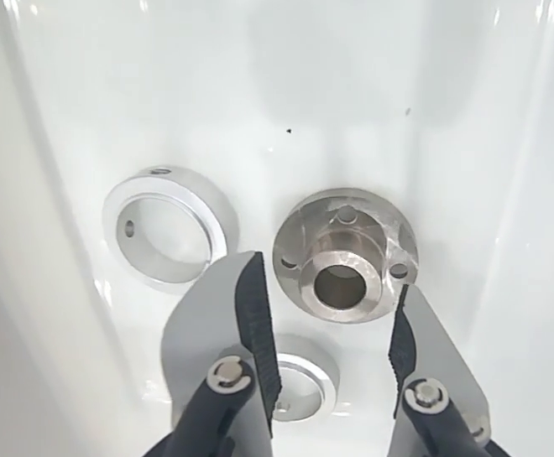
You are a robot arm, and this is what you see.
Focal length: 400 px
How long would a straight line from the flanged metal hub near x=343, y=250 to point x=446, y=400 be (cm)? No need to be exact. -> 6 cm
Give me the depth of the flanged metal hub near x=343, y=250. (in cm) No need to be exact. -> 13 cm
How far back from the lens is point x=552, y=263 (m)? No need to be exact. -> 0.14 m
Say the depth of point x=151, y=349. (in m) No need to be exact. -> 0.21 m
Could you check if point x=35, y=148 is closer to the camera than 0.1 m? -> no
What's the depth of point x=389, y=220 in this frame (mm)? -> 134 mm
